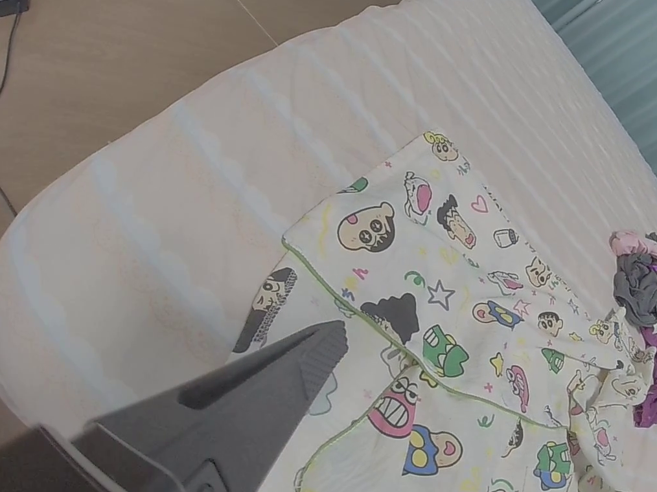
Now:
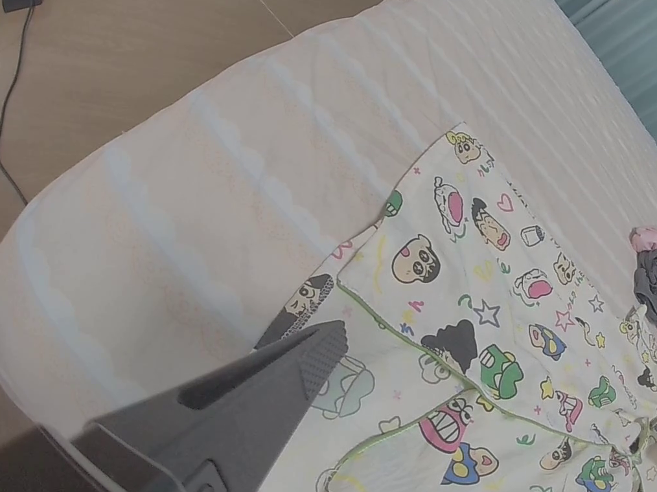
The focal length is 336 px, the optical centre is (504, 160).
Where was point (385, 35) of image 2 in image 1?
[363, 46]
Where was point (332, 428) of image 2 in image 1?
[307, 425]
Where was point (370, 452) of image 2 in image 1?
[345, 449]
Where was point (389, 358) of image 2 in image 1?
[360, 360]
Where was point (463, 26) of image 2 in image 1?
[442, 35]
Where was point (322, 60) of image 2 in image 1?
[300, 71]
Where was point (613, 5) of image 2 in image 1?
[595, 12]
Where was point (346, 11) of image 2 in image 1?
[329, 19]
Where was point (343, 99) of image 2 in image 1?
[321, 109]
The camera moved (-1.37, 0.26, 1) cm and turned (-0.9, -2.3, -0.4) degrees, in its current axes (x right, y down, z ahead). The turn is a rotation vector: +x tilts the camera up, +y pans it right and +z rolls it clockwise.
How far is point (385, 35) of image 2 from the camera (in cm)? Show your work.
Match in image 1: (363, 46)
Lens distortion: too large to triangulate
Depth ≈ 38.5 cm
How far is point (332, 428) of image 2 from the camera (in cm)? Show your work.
Match in image 1: (307, 425)
Lens distortion: too large to triangulate
Depth ≈ 14.9 cm
